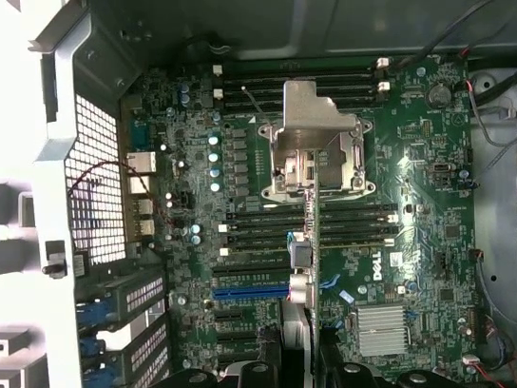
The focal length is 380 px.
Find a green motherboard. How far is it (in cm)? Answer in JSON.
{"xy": [397, 242], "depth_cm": 34.1}
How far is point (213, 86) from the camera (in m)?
0.318
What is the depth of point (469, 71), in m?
0.350
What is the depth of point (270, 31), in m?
0.295
